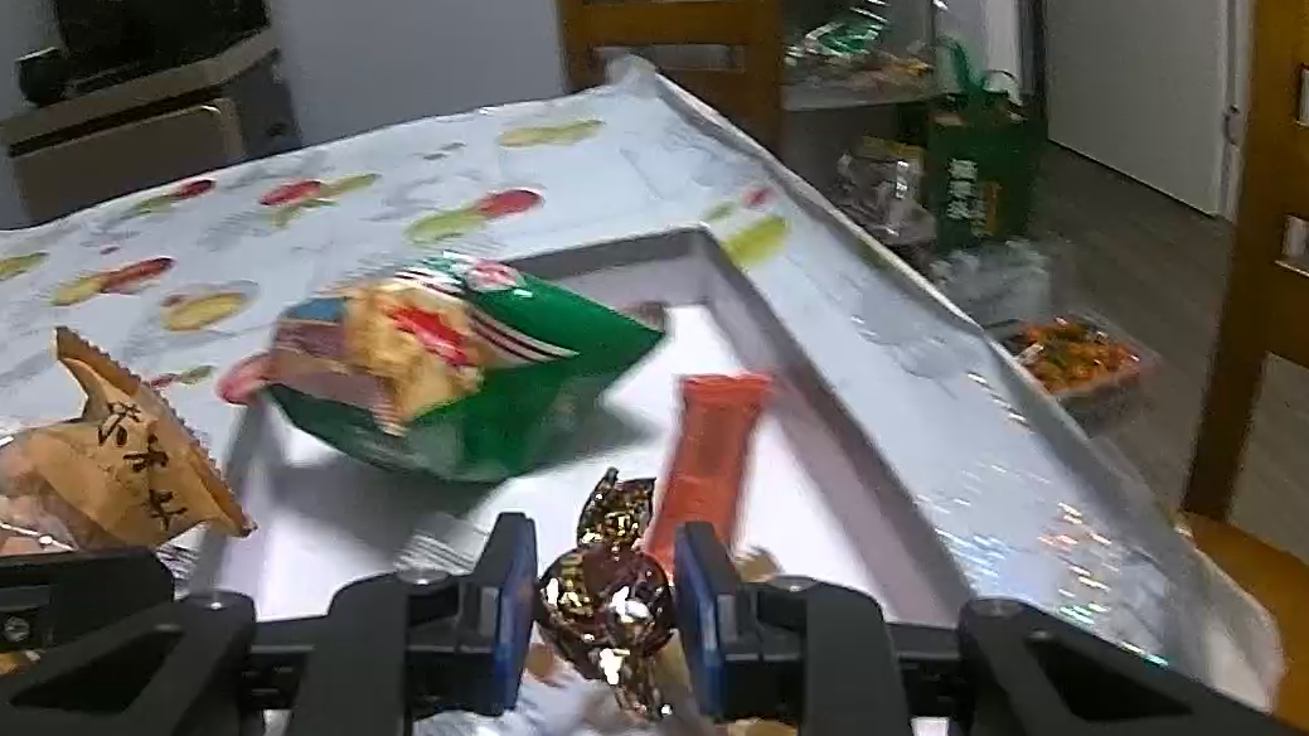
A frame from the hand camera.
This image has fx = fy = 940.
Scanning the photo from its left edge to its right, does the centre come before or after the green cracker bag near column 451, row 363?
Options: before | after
after
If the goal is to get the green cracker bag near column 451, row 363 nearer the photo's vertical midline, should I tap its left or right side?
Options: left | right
left
